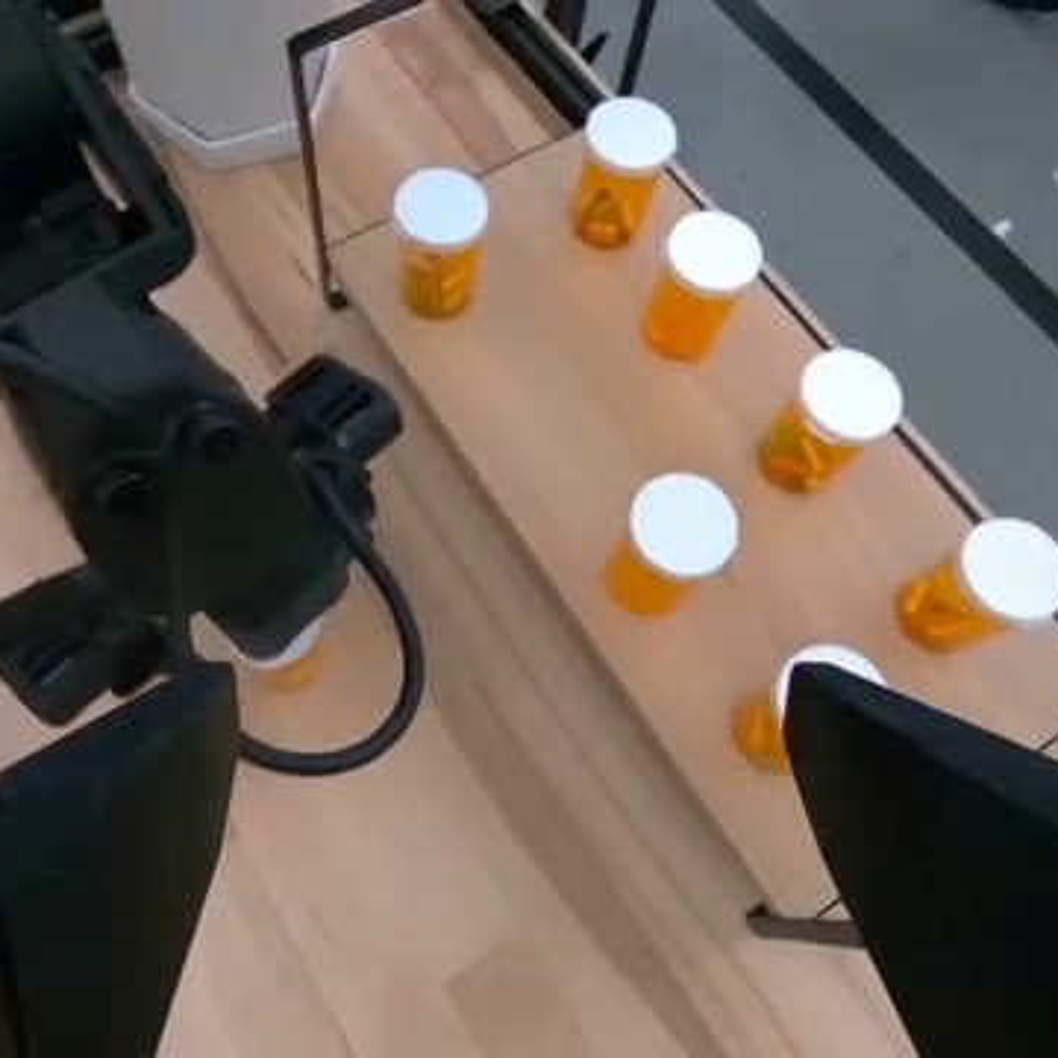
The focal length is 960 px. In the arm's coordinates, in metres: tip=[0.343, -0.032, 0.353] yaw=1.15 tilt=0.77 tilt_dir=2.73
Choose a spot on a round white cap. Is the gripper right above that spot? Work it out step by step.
Round white cap: pixel (436, 195)
Spot straight below the gripper: (466, 888)
Gap right in the image: about -0.013 m
Gap up in the image: about 0.302 m
Image right, in the arm's axes = (cos(yaw), sin(yaw)) = (cos(1.15), sin(1.15)) = (0.408, 0.913)
Image up, in the arm's axes = (-sin(yaw), cos(yaw)) = (-0.913, 0.408)
Move = gap right * image right + gap up * image up = -0.013 * (0.408, 0.913) + 0.302 * (-0.913, 0.408) = (-0.281, 0.111) m
Target = tip + move = (0.343, -0.032) + (-0.281, 0.111) = (0.062, 0.079) m
Length of the move = sqrt((-0.281)^2 + 0.111^2) = 0.302 m
Lined up (within 0.02 m)? 0.302 >= 0.02, so no
